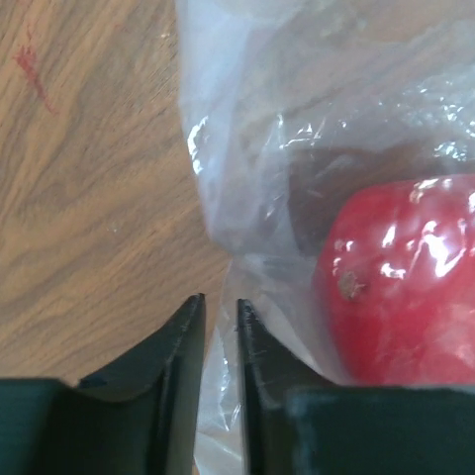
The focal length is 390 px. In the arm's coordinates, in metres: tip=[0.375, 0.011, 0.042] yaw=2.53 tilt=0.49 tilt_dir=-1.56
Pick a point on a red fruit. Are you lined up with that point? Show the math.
Red fruit: pixel (434, 274)
Going straight down, the gripper lands at: (241, 269)
Offset right in the picture ≈ 0.069 m
Offset up in the picture ≈ 0.031 m
Picture right, in the arm's axes = (cos(yaw), sin(yaw)) = (cos(2.53), sin(2.53)) = (-0.819, 0.574)
Picture up, in the arm's axes = (-sin(yaw), cos(yaw)) = (-0.574, -0.819)
Move = offset right × picture right + offset up × picture up = 0.069 × (-0.819, 0.574) + 0.031 × (-0.574, -0.819) = (-0.074, 0.014) m
New position = tip + move = (0.375, 0.011) + (-0.074, 0.014) = (0.301, 0.025) m
Distance to move = √((-0.074)² + 0.014²) = 0.075 m
Lined up (within 0.02 m)? 0.075 ≥ 0.02, so no
